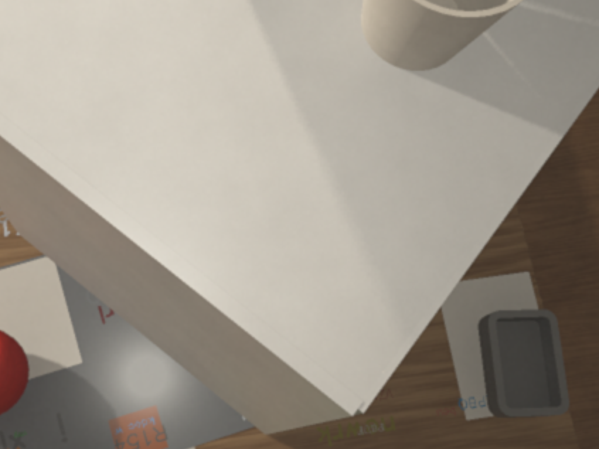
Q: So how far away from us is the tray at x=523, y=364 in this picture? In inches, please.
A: 32.4 inches.
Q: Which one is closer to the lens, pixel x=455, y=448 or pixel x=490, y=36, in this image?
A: Pixel x=490, y=36.
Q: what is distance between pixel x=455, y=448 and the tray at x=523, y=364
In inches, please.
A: 4.3 inches.
